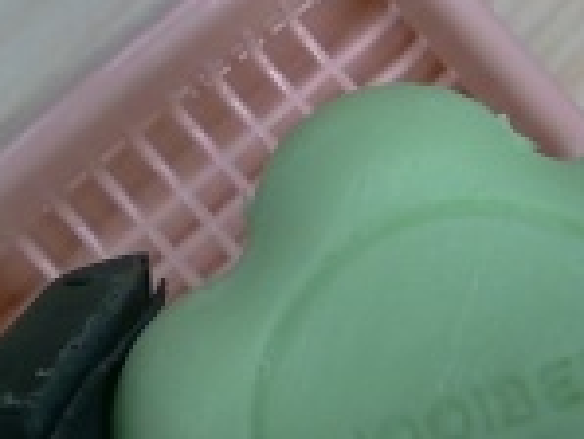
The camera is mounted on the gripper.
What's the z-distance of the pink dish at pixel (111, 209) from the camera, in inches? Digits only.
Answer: 7.0
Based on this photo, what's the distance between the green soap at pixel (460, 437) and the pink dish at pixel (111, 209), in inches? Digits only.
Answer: 4.8
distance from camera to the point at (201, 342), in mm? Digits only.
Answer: 75
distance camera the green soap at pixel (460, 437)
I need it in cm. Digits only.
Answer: 7.1
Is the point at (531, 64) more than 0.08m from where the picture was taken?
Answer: Yes
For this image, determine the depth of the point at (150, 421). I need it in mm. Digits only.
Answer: 75
